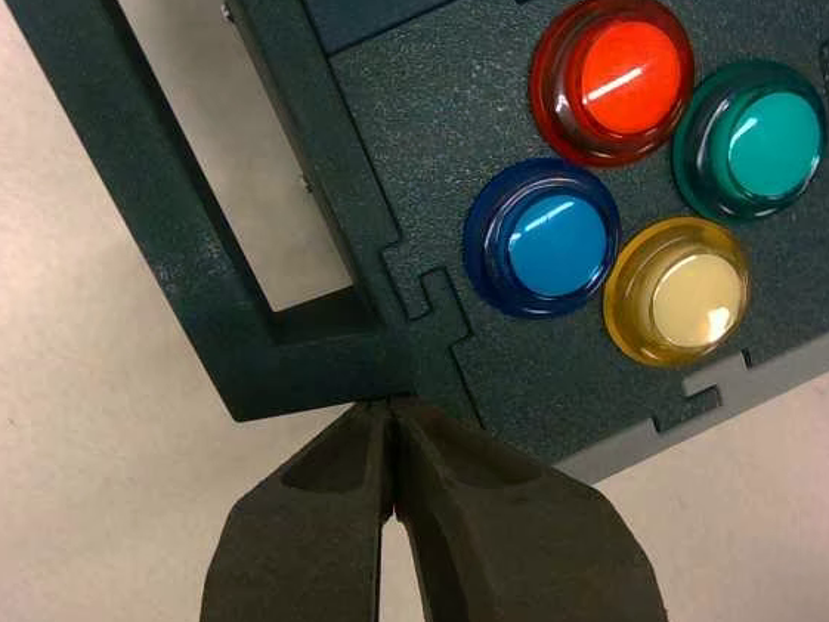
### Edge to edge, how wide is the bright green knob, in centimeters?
2.8 cm

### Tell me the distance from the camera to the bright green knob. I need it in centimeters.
12.2 cm

